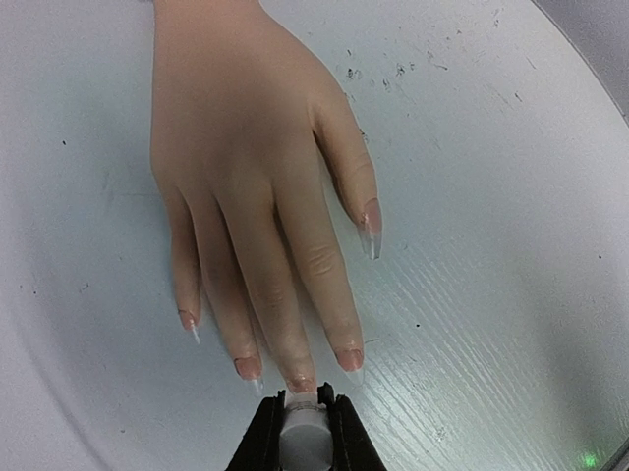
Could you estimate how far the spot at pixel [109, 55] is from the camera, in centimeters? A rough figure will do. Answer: Approximately 16 cm.
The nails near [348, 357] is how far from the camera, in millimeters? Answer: 123 mm, roughly.
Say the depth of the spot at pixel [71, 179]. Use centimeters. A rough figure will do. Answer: 15 cm, roughly.
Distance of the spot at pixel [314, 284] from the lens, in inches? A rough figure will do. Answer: Roughly 5 in.
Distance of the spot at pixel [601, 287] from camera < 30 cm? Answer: Yes
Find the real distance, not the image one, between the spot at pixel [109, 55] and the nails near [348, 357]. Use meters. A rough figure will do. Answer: Straight line: 0.21 m.
